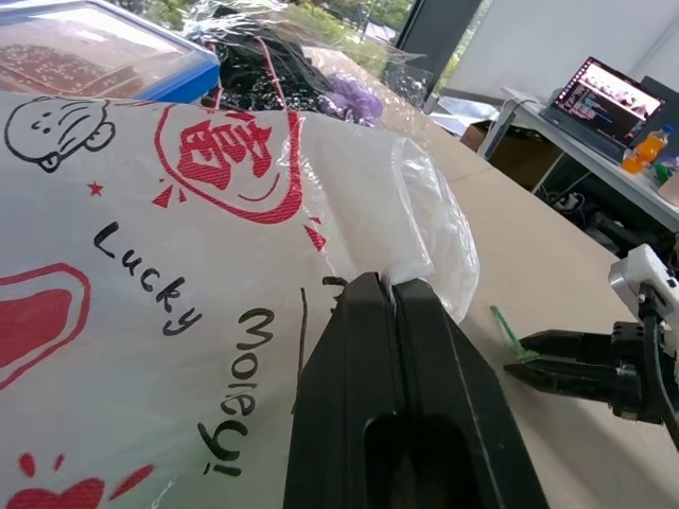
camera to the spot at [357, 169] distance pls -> 128 millimeters
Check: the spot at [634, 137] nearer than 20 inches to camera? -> Nope
